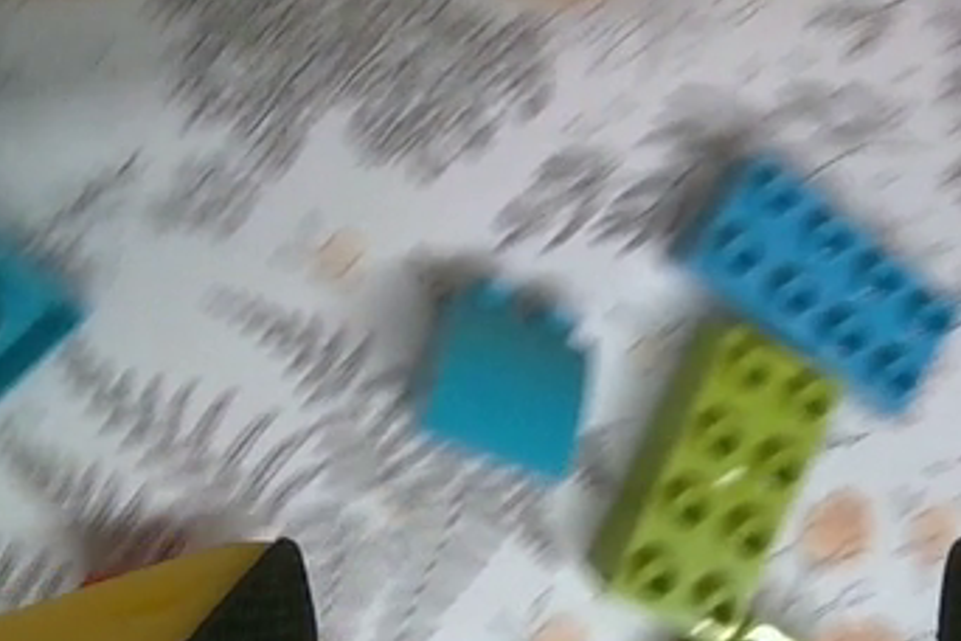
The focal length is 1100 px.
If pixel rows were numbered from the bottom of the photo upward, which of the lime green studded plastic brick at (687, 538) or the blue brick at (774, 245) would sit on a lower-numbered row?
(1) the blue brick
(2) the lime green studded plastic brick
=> 2
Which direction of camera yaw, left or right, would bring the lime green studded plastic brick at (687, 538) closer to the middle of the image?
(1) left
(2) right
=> 2
